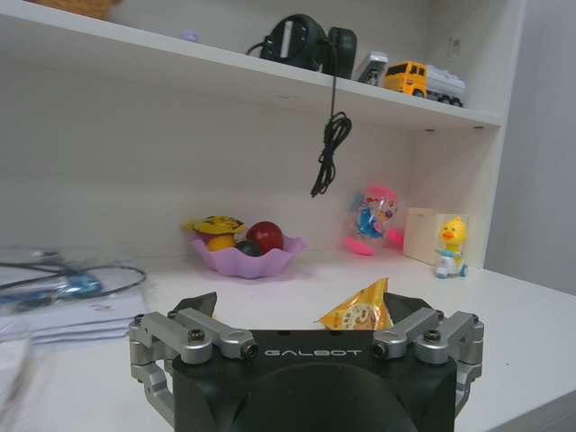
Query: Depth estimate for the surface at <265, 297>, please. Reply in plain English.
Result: Maybe 21.1 in.
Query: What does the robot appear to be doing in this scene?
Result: It seems to be reaching for or handling a small wrapped packet on the white surface.
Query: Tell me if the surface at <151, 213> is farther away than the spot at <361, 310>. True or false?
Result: True
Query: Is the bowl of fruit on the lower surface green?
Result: No, it's purple.
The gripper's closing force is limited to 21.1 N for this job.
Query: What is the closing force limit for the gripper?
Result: 21.1 N
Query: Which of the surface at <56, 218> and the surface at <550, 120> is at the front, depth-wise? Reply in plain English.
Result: That's the surface at <56, 218>.
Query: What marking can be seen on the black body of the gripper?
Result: The word GALBOT is printed on it in light letters.
